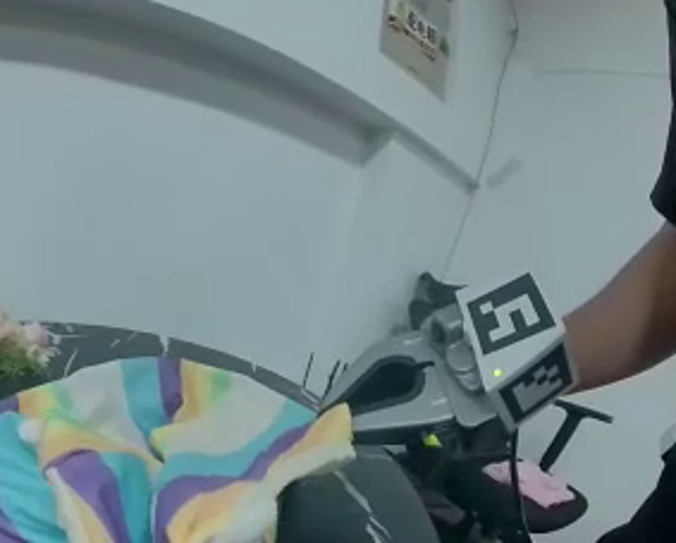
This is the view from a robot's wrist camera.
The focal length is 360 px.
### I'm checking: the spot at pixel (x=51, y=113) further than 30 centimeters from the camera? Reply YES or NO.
YES

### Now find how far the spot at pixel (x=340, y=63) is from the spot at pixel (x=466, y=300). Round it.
108 centimeters

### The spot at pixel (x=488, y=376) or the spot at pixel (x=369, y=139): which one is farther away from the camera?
the spot at pixel (x=369, y=139)

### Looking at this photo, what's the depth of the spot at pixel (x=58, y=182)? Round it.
75 centimeters

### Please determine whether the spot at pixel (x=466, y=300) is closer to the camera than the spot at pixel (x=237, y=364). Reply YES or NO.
YES

